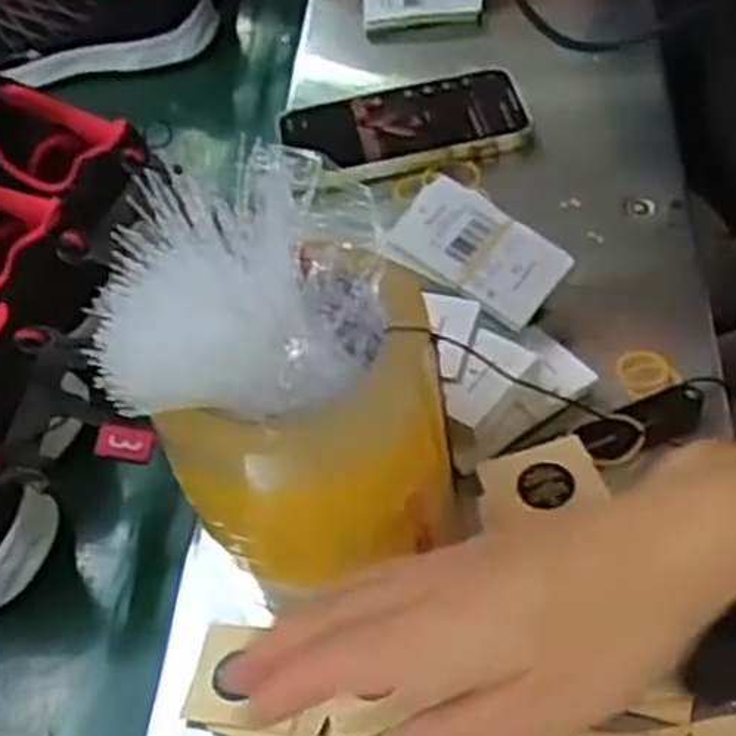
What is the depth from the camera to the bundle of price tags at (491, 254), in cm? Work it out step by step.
Opposite edges: (406, 205), (546, 301)
Real size across the line of sight ≈ 8.2 cm
Apparent size = √((546 − 406)² + (301 − 205)²) = 170 px
Focal length ≈ 1040 px
Distance = focal length × real size ÷ apparent size = 1040 × 8.2 ÷ 170 = 50.2 cm
